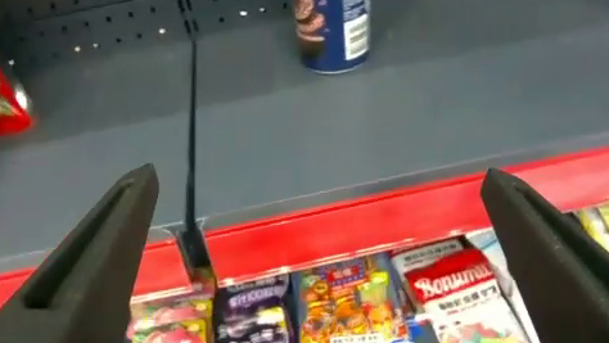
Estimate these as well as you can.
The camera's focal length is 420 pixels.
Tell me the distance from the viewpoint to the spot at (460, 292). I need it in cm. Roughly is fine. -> 61 cm.
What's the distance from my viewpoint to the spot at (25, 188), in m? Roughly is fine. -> 0.33 m.
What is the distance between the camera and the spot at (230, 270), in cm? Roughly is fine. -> 27 cm.
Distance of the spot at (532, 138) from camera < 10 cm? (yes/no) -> No.
